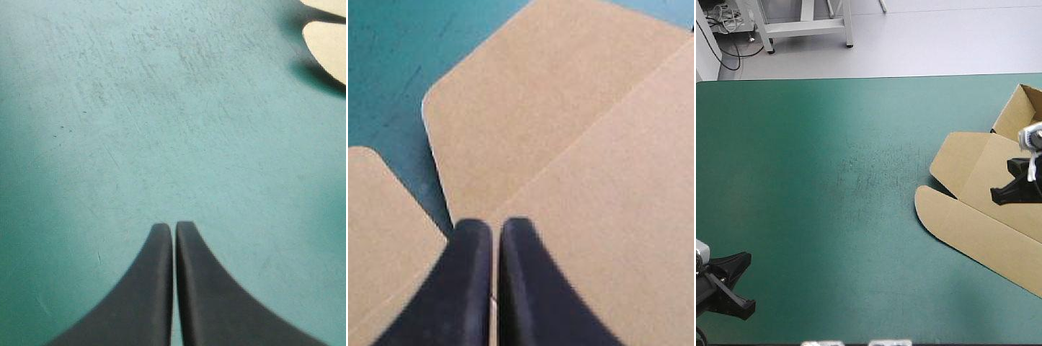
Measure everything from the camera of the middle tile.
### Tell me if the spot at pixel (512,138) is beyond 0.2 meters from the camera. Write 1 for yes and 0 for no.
1

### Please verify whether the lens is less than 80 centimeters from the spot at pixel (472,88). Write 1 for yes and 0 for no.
1

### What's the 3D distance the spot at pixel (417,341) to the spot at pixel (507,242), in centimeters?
Straight line: 3.1 centimeters.

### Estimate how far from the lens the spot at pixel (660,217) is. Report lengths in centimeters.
Depth: 33.5 centimeters.

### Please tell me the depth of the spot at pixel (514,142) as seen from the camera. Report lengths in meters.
Somewhere near 0.378 meters.

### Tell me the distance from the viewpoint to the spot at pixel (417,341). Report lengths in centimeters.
8.1 centimeters, roughly.

